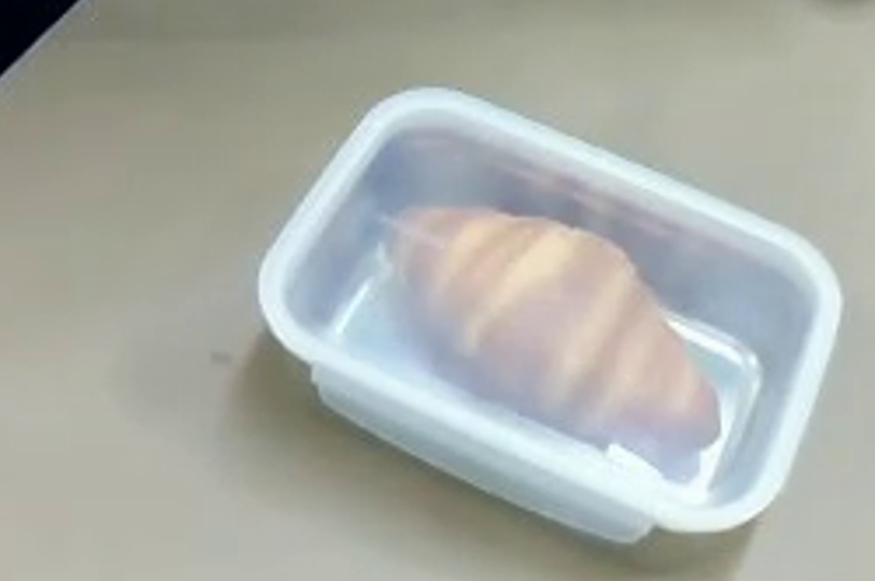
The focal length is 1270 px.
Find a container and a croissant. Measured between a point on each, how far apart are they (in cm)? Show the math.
Container: pixel (743, 288), depth ≈ 47.1 cm
Croissant: pixel (533, 306), depth ≈ 45.9 cm
Gap across the image ≈ 8.2 cm
Depth gap = 47.1 − 45.9 = 1.2 cm
Straight-line distance = √(gap across the image² + depth gap²) = √(8.2² + 1.2²) = 8.3 cm
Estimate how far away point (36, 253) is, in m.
0.501
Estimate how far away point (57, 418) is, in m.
0.460
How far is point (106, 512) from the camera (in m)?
0.442
